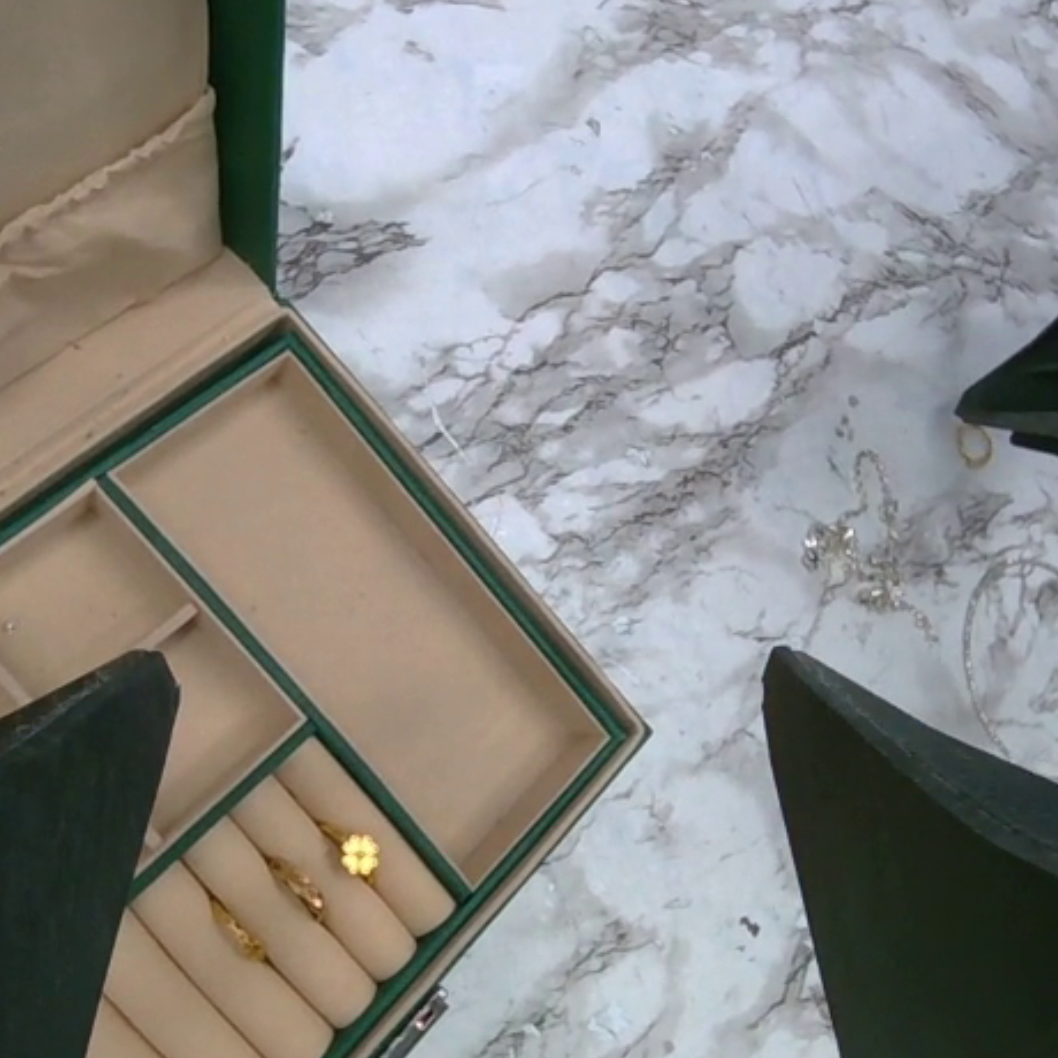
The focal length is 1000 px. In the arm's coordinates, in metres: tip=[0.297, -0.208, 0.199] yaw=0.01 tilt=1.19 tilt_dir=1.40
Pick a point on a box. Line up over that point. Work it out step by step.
Box: pixel (5, 477)
Spot straight below the gripper: (290, 743)
Gap right in the image ≈ -0.074 m
Gap up in the image ≈ 0.062 m
Image right, in the arm's axes = (cos(yaw), sin(yaw)) = (cos(0.01), sin(0.01)) = (1.000, 0.010)
Image up, in the arm's axes = (-sin(yaw), cos(yaw)) = (-0.010, 1.000)
Move = gap right × image right + gap up × image up = -0.074 × (1.000, 0.010) + 0.062 × (-0.010, 1.000) = (-0.075, 0.061) m
Target = tip + move = (0.297, -0.208) + (-0.075, 0.061) = (0.222, -0.147) m
Length of the move = √((-0.075)² + 0.061²) = 0.097 m
Already lined up (within 0.02 m)? 0.097 ≥ 0.02, so no
